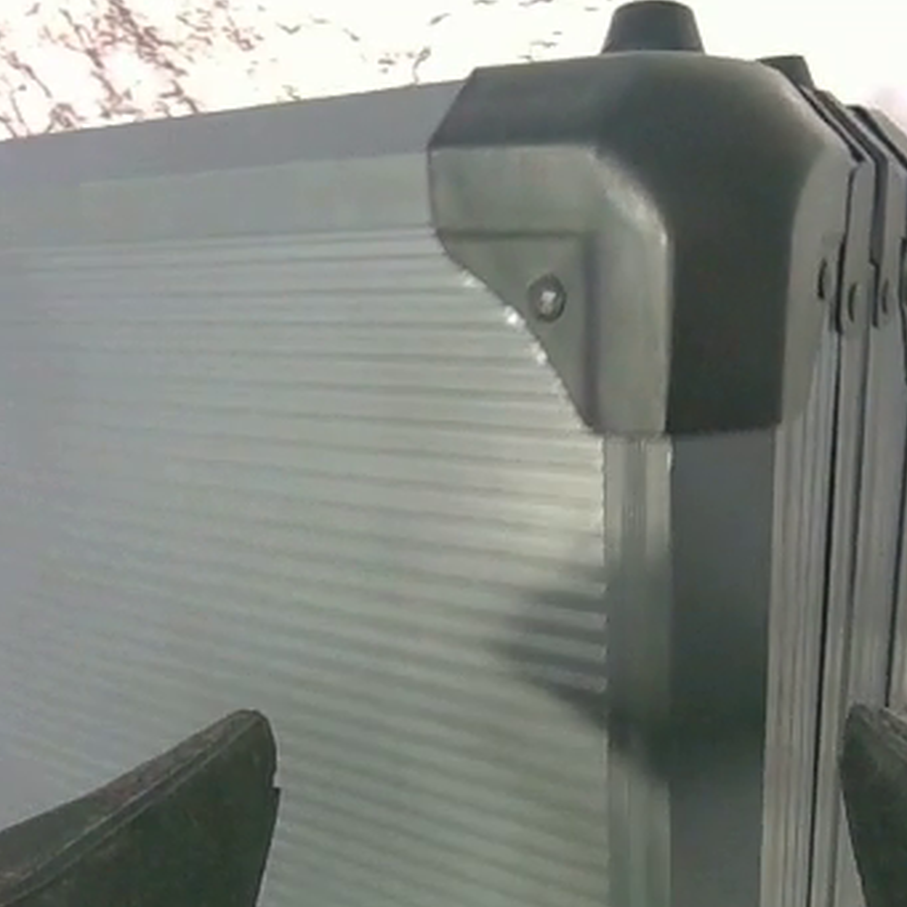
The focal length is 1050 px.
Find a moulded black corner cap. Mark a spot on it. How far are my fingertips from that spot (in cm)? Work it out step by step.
Where the fingertips would meet: pixel (557, 735), depth ≈ 14.9 cm
Moulded black corner cap: pixel (647, 203), depth ≈ 13.2 cm
Forward = object depth − fingertip depth = 13.2 − 14.9 = -1.7 cm
Right of the fingertips ≈ 1.2 cm
Down from the fingertips ≈ -7.0 cm
Straight-line distance = √(forward² + right² + down²) = √((-1.7)² + 1.2² + (-7.0)²) = 7.3 cm
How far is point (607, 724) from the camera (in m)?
0.160
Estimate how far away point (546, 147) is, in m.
0.137
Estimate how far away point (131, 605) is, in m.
0.216
